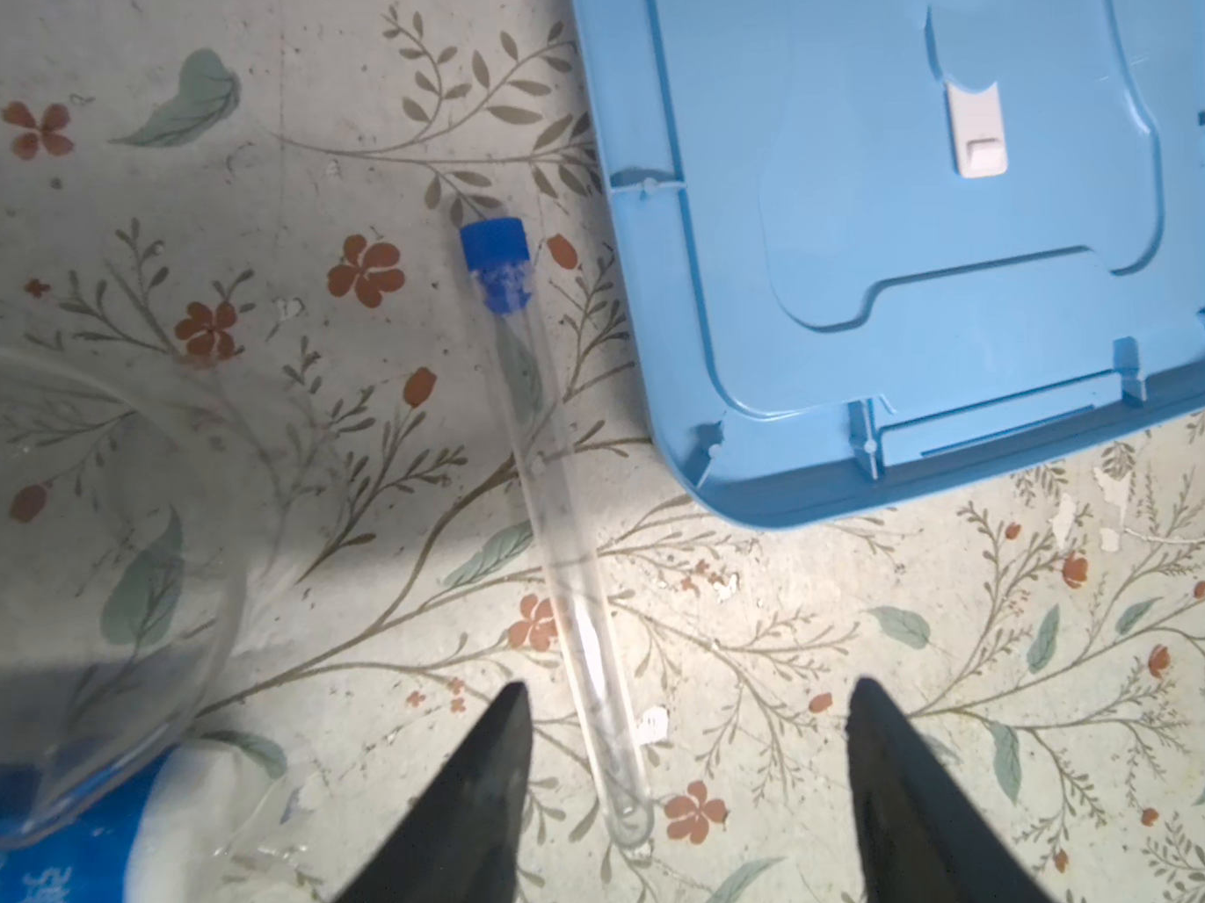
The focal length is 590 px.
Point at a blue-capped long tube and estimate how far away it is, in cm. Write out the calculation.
Position in the image: (552, 489)
Opposite edges: (483, 219), (634, 860)
Apparent size = √((634 − 483)² + (860 − 219)²) = 659 px
Physical size ≈ 17.1 cm
Depth = focal length × physical size ÷ apparent size = 590 × 17.1 ÷ 659 = 15.3 cm
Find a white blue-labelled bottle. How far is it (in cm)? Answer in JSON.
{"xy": [72, 856], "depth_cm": 10.9}
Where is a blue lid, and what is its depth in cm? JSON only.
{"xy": [939, 217], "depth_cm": 18.6}
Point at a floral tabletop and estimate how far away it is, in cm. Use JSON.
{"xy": [1123, 625], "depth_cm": 22.2}
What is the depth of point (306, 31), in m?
0.140
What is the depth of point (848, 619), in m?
0.188
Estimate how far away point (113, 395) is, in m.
0.132
